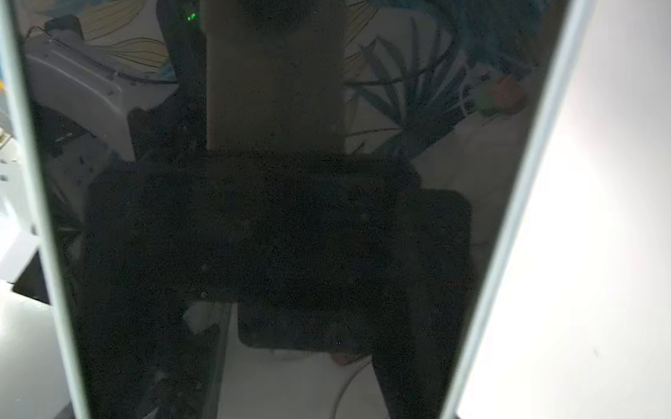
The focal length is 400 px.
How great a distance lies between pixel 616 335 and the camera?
8.48 inches

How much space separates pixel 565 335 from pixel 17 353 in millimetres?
594

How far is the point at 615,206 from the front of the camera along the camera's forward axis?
24.7 centimetres

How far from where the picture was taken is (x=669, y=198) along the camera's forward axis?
23.8 centimetres

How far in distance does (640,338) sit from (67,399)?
0.450 m

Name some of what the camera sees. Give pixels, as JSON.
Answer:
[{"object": "phone", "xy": [279, 200]}]

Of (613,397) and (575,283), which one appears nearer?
(613,397)

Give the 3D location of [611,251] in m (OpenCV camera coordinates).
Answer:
(0.134, 0.018, 0.237)

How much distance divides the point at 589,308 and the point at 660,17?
199 millimetres

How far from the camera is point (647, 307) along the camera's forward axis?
0.217 meters

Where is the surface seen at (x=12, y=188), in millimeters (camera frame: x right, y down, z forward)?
(-193, -11, 207)

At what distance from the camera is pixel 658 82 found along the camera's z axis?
27.7 centimetres

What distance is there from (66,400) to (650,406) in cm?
44.5

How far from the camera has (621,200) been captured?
24.8 cm

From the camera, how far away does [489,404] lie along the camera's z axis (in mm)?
221

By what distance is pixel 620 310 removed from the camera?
0.220 meters
